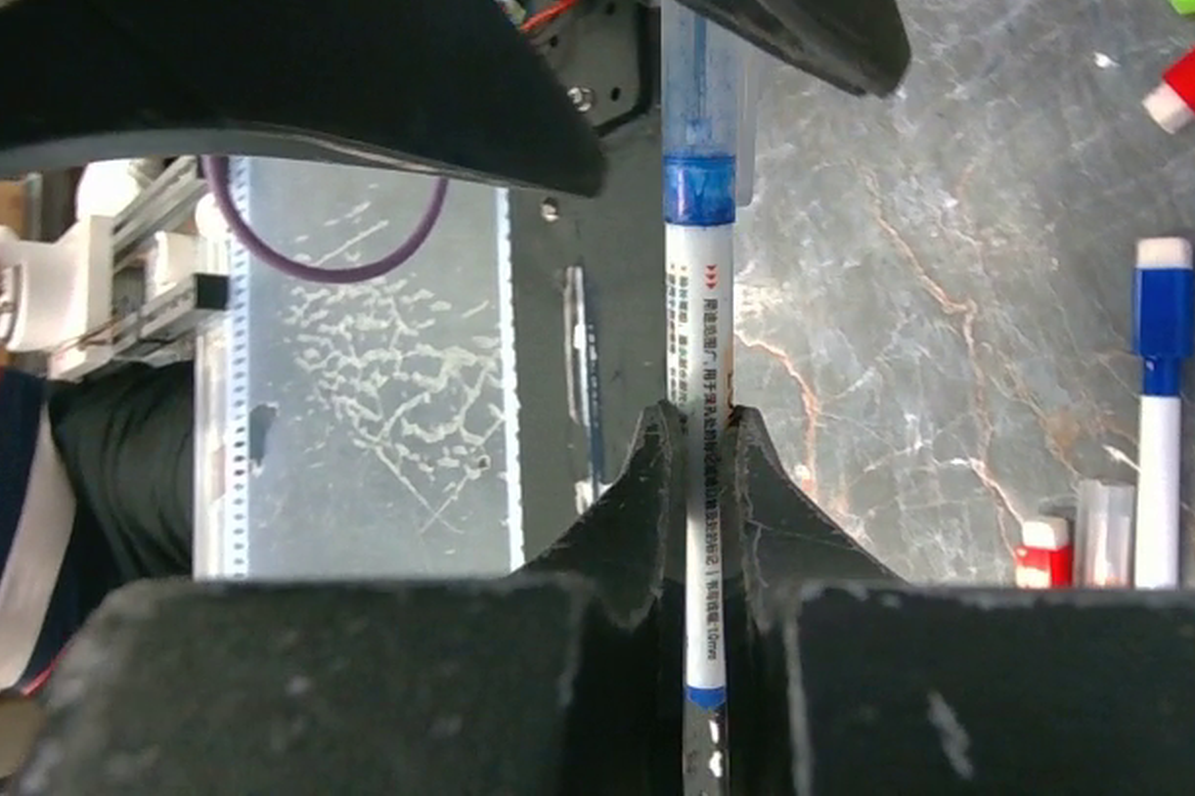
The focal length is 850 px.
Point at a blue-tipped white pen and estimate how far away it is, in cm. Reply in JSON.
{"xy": [697, 47], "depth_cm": 12.8}
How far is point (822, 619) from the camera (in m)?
0.034
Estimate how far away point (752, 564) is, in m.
0.081
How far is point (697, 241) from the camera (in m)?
0.134
